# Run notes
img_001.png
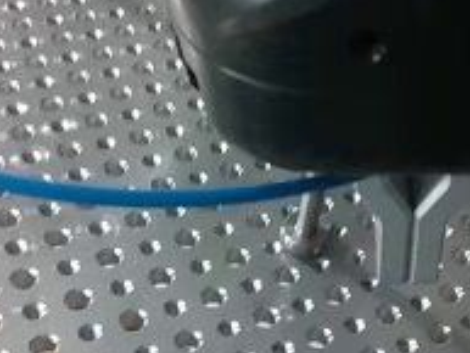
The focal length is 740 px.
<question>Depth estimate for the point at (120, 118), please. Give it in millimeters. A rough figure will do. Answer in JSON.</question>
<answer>{"answer_mm": 324}</answer>
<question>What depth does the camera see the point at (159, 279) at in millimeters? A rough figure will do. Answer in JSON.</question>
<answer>{"answer_mm": 273}</answer>
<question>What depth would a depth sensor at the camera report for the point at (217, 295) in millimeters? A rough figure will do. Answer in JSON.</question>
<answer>{"answer_mm": 267}</answer>
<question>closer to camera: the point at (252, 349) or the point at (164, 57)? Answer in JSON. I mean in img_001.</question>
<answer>{"answer": "point at (252, 349)"}</answer>
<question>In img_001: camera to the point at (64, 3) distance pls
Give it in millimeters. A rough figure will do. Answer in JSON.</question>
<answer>{"answer_mm": 376}</answer>
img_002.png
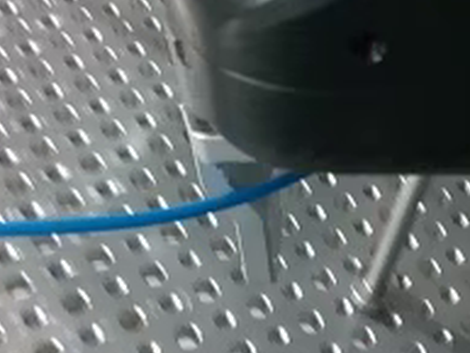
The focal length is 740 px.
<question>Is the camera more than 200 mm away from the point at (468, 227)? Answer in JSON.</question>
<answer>{"answer": true}</answer>
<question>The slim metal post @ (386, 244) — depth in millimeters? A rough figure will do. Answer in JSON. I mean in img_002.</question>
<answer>{"answer_mm": 253}</answer>
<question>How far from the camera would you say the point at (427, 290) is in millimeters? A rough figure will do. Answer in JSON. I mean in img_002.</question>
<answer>{"answer_mm": 281}</answer>
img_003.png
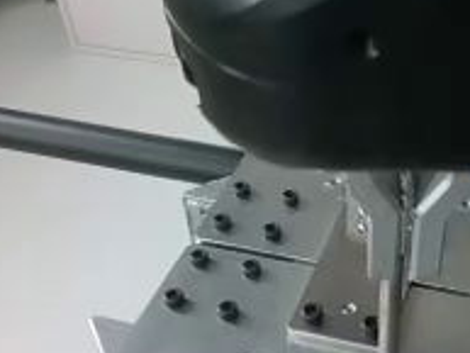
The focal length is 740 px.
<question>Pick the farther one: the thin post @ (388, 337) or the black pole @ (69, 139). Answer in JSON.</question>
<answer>{"answer": "black pole"}</answer>
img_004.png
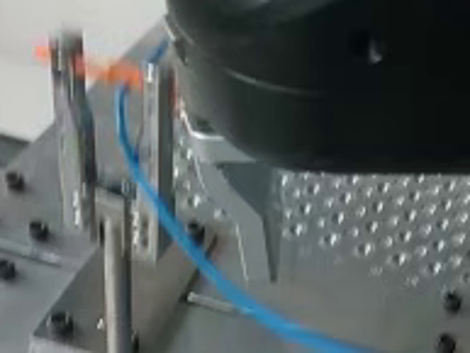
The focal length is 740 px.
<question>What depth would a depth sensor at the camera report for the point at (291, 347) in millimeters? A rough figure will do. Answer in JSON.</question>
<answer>{"answer_mm": 346}</answer>
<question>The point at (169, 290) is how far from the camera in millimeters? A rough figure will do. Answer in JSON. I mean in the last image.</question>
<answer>{"answer_mm": 366}</answer>
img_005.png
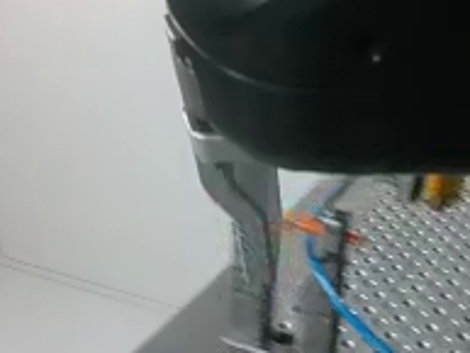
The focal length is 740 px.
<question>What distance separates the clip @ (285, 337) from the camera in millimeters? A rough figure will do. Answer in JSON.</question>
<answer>{"answer_mm": 216}</answer>
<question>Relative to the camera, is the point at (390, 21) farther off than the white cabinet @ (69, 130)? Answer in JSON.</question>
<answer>{"answer": false}</answer>
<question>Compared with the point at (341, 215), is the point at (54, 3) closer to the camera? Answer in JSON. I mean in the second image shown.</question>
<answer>{"answer": false}</answer>
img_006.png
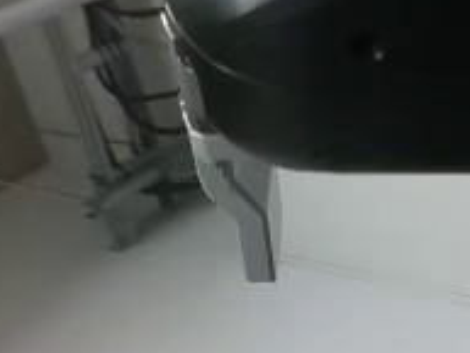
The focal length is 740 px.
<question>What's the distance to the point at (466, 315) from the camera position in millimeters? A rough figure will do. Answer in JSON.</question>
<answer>{"answer_mm": 1605}</answer>
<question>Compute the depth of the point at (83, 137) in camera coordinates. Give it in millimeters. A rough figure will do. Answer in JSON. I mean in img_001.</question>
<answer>{"answer_mm": 314}</answer>
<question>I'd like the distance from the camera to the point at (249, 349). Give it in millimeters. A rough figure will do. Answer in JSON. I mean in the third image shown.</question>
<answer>{"answer_mm": 352}</answer>
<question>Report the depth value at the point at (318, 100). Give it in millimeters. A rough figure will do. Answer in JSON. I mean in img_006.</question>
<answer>{"answer_mm": 95}</answer>
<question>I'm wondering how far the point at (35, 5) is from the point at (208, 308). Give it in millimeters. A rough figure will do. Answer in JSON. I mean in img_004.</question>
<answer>{"answer_mm": 1586}</answer>
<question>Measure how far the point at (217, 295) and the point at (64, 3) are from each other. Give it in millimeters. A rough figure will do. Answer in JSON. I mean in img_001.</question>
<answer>{"answer_mm": 181}</answer>
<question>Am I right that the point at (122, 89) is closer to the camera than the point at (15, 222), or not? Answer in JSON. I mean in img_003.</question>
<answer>{"answer": false}</answer>
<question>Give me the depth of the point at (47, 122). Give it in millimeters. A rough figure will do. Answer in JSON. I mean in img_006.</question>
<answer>{"answer_mm": 2815}</answer>
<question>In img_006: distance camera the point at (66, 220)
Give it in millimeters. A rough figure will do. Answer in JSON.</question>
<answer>{"answer_mm": 2437}</answer>
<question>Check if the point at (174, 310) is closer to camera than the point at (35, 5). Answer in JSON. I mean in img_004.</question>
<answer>{"answer": true}</answer>
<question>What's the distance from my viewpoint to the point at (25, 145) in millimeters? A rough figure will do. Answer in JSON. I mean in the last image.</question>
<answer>{"answer_mm": 2884}</answer>
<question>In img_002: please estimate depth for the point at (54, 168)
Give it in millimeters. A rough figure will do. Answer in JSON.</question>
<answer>{"answer_mm": 305}</answer>
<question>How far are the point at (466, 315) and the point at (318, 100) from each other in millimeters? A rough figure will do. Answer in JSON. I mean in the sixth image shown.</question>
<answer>{"answer_mm": 1626}</answer>
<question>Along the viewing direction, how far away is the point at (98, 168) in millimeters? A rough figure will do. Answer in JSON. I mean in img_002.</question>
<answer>{"answer_mm": 308}</answer>
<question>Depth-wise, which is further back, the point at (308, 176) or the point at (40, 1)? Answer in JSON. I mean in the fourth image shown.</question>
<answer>{"answer": "point at (40, 1)"}</answer>
